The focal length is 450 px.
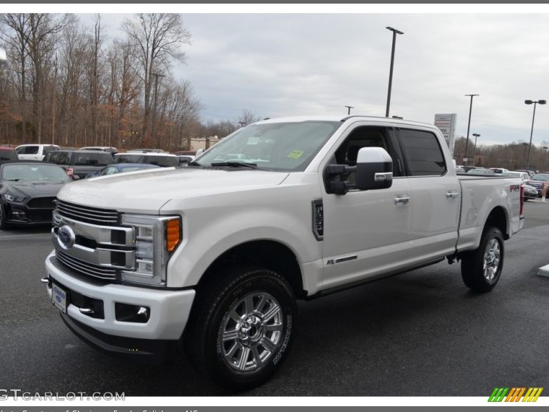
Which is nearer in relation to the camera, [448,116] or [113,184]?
[113,184]

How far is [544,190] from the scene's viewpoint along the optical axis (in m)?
28.0

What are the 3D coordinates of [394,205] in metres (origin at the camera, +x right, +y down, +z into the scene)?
(1.13, 0.00, 4.27)

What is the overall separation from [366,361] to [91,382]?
217 cm

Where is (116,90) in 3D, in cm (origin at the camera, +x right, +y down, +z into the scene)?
(-1860, -1358, 5305)

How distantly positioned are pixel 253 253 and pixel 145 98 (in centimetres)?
5325

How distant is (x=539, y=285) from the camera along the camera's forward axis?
6580 mm

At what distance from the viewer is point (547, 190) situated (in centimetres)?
3256

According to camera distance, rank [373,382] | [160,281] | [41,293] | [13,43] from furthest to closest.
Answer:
[13,43] > [41,293] > [373,382] > [160,281]

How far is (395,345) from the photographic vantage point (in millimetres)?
4139

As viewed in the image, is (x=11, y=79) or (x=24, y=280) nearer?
(x=24, y=280)

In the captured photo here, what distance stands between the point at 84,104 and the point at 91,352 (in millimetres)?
53315

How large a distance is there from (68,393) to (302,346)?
1.92 metres

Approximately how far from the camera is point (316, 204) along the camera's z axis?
3.57 meters

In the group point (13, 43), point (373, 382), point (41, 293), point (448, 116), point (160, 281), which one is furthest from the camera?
point (13, 43)

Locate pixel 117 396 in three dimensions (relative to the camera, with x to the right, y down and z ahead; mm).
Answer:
(-1085, 1315, 3116)

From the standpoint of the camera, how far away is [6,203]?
9.72 metres

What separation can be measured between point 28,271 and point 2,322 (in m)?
2.14

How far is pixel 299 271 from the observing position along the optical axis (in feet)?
11.7

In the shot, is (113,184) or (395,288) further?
(395,288)

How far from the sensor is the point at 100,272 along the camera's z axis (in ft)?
9.65

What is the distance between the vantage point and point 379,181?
11.5 feet

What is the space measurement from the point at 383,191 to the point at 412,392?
5.65 ft
